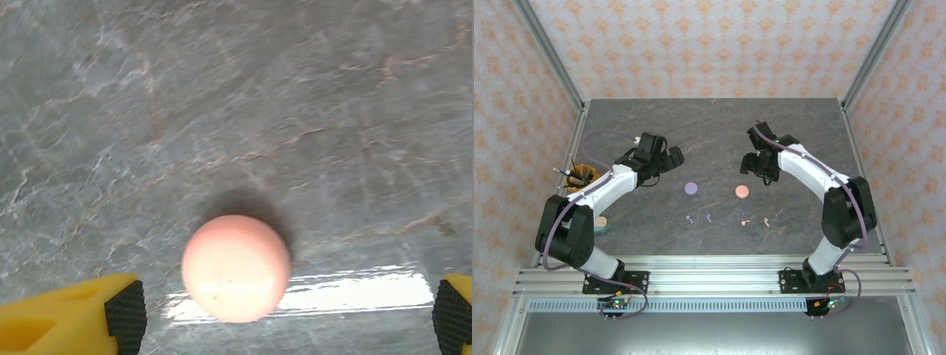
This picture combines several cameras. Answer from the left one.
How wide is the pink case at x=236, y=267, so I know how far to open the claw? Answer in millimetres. 48 mm
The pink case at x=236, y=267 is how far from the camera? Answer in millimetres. 171 mm
